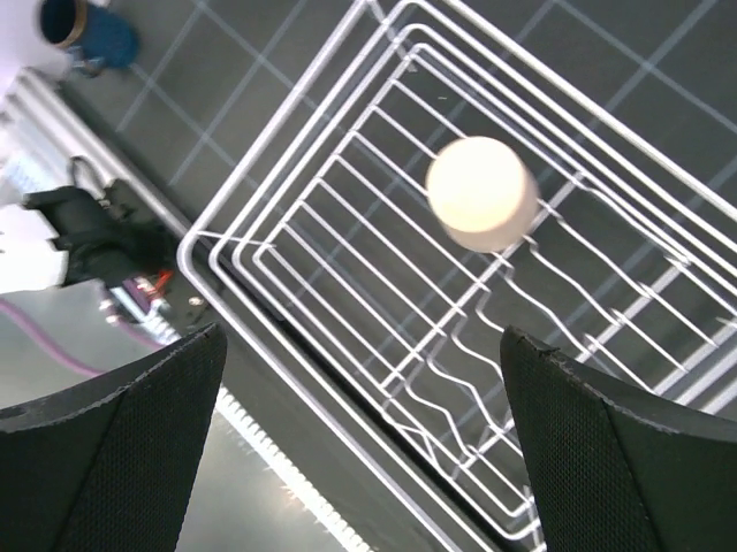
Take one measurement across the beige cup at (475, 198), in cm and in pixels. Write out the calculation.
True span: about 6.1 cm
Edges: (440, 222), (524, 166)
Span in pixels = sqrt((524 - 440)^2 + (222 - 166)^2) = 101 px
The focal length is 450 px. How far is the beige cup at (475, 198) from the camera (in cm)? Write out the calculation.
Distance = focal length * true span / span in pixels = 450 * 6.1 / 101 = 27.2 cm
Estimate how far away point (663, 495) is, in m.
0.067
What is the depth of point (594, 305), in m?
0.406
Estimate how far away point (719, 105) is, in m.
0.372
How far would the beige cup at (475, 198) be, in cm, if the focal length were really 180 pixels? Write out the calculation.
Distance = focal length * true span / span in pixels = 180 * 6.1 / 101 = 10.9 cm
